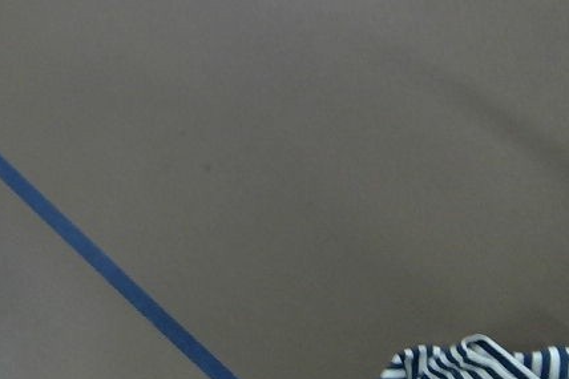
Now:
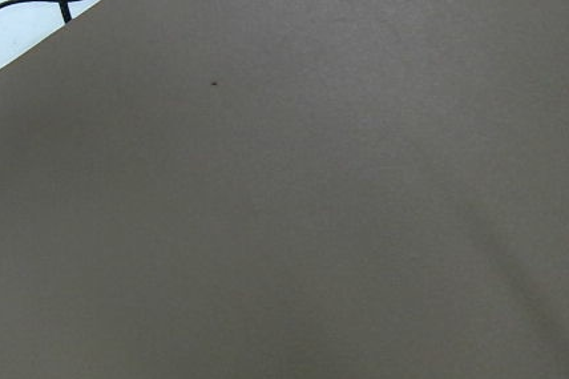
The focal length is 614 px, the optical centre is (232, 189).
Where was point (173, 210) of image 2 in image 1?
out of view
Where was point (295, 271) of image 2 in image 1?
out of view
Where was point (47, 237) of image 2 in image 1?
[43, 32]
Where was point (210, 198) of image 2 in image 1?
out of view
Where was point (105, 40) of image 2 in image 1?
out of view
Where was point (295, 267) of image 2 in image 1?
out of view
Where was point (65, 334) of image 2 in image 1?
[96, 108]
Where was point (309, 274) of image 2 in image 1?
out of view
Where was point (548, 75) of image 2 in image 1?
out of view
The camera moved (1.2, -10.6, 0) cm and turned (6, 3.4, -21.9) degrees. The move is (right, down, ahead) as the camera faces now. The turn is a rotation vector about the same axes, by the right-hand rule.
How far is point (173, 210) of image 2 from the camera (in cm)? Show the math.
In image 1: out of view, so can't triangulate
Estimated depth ≈ 30.2 cm
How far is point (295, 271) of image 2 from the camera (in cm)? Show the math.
In image 1: out of view, so can't triangulate
Estimated depth ≈ 28.1 cm
